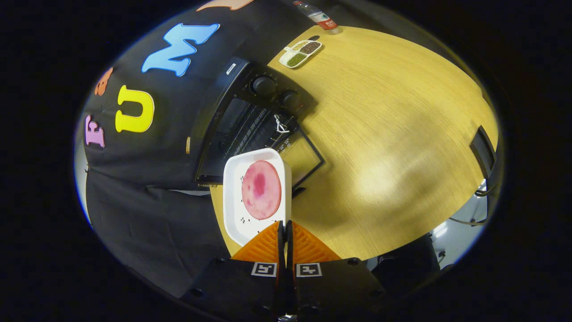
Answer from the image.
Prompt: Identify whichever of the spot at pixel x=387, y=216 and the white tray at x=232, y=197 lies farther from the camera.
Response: the white tray at x=232, y=197

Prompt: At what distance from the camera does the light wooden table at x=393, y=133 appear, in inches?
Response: around 7.3 inches

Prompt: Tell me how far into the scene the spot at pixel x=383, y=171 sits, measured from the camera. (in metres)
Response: around 0.193 metres

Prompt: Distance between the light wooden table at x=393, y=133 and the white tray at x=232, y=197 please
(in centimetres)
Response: around 29.7 centimetres

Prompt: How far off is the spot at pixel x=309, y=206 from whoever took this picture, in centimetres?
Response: around 27.9 centimetres

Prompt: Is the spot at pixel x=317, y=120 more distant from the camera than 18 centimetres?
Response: yes

